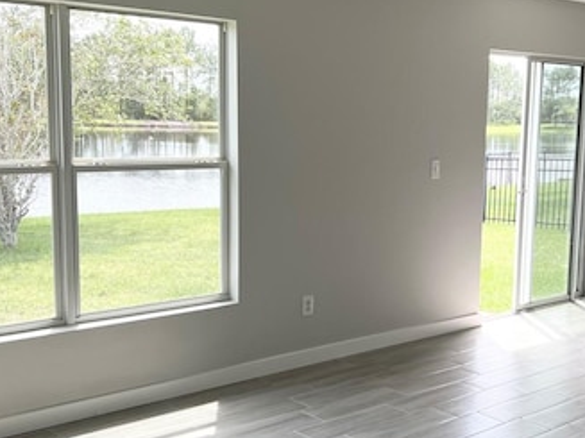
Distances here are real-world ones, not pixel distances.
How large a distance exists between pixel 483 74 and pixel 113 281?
2.93m

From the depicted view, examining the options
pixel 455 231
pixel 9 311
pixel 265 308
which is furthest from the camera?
pixel 455 231

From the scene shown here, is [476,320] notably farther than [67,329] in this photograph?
Yes

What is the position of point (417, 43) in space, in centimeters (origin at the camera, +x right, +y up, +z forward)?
(81, 114, 512)

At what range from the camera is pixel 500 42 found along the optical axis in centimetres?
558

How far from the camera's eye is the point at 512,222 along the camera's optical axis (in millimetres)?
6785

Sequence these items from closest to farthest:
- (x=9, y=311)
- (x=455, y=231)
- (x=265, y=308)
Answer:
(x=9, y=311)
(x=265, y=308)
(x=455, y=231)

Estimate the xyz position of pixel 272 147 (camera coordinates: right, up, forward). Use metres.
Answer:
(-0.11, 0.40, 4.56)

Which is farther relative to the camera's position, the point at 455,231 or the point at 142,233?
the point at 455,231

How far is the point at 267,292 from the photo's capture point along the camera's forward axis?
4.64 m

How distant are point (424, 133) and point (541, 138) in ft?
4.90

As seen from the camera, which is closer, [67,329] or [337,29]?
[67,329]

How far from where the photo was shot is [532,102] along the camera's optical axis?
20.1 feet

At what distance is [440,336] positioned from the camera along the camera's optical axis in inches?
216

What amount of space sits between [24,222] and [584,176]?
460 cm

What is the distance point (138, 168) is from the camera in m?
4.23

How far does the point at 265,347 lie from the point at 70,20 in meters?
2.05

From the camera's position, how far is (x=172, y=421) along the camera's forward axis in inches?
158

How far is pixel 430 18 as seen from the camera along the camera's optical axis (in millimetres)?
5173

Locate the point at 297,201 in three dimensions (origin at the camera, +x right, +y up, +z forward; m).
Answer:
(0.04, 0.10, 4.69)

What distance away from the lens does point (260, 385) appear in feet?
14.8

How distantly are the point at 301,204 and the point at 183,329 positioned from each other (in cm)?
99

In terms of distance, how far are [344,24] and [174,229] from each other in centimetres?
158
